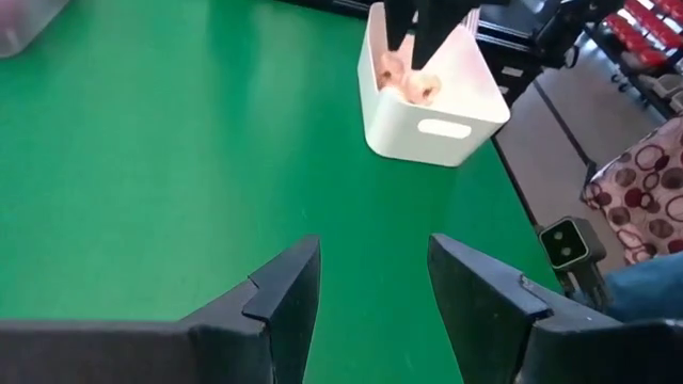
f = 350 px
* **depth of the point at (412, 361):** 10.7 inches
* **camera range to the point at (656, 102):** 105.7 inches
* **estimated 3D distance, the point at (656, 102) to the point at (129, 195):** 143.1 inches
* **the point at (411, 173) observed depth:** 15.5 inches
